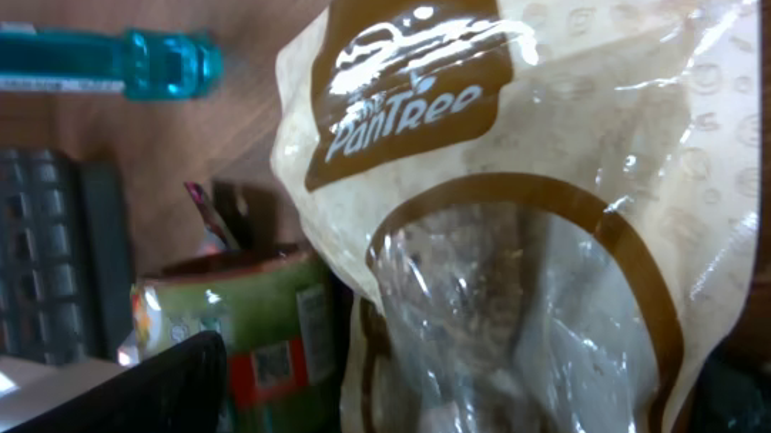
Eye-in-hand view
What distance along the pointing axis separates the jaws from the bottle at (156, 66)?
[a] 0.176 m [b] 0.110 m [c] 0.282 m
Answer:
[a] 0.176 m
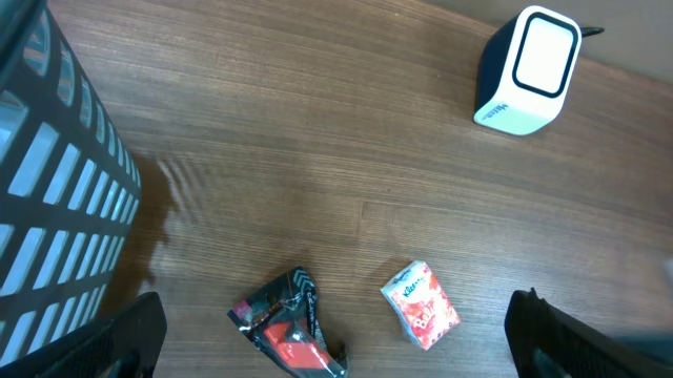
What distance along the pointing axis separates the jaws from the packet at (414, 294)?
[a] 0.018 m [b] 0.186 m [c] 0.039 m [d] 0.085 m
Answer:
[b] 0.186 m
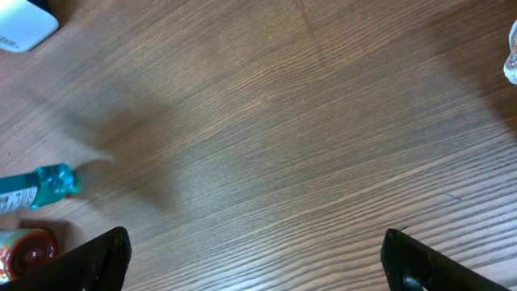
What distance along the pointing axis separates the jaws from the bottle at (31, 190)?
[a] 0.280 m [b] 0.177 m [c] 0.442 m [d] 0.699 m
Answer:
[b] 0.177 m
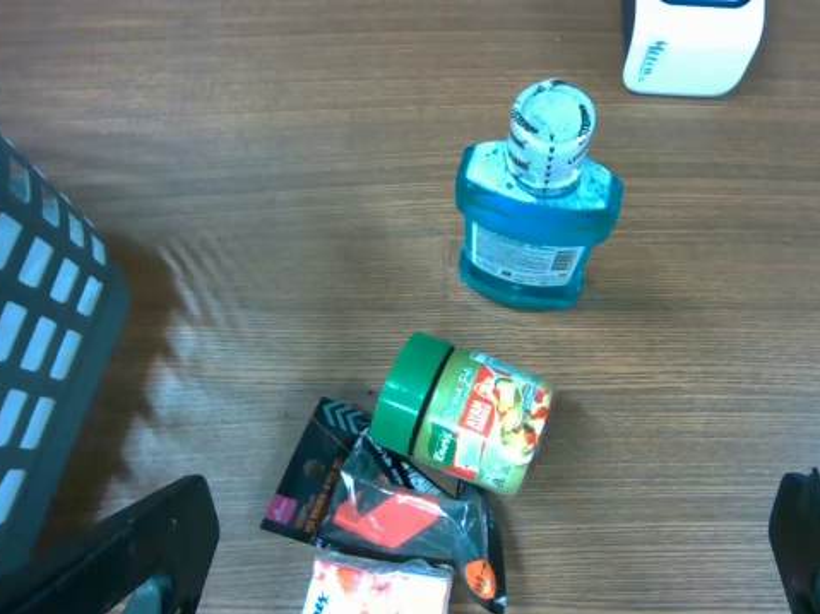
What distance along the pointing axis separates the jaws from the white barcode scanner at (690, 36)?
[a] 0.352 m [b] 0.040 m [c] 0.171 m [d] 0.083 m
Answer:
[a] 0.352 m
